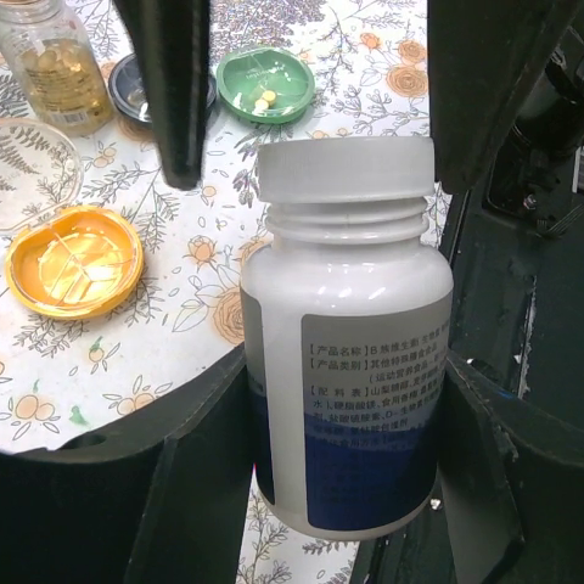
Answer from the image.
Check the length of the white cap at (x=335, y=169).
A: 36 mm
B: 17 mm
A
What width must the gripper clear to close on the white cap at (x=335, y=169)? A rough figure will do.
12 mm
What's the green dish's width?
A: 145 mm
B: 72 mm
B
